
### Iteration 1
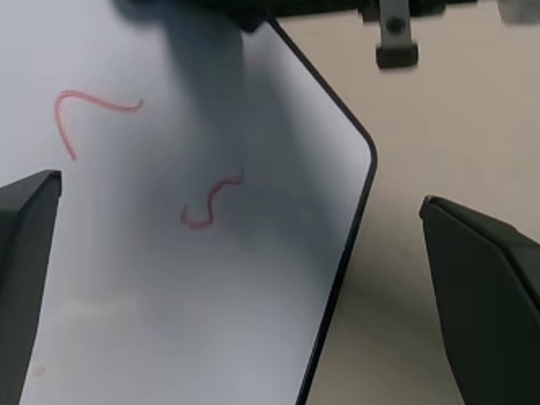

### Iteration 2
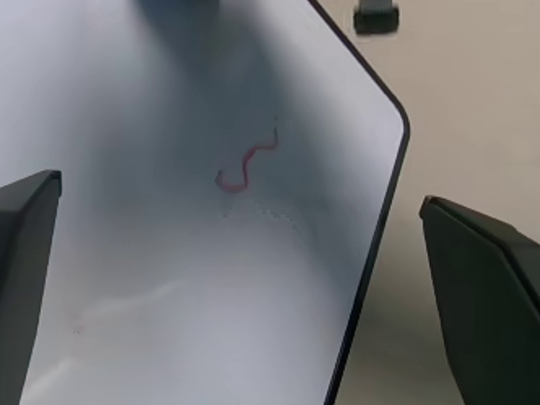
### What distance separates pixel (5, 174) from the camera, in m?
roughly 0.206 meters

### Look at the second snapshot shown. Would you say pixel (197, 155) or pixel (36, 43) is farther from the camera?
pixel (197, 155)

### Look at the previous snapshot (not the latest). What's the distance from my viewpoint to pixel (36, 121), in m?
roughly 0.212 meters

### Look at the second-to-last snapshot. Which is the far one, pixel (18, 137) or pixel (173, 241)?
pixel (173, 241)

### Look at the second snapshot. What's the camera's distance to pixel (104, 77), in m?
roughly 0.244 meters

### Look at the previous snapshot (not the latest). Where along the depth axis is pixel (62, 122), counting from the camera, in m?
roughly 0.220 meters

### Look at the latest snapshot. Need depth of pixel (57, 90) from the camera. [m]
roughly 0.228 meters

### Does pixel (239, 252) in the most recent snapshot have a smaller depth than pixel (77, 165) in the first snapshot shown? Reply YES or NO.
NO

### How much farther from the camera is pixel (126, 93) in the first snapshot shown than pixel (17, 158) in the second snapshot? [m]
0.035 meters

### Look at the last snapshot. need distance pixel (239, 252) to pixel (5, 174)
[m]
roughly 0.108 meters

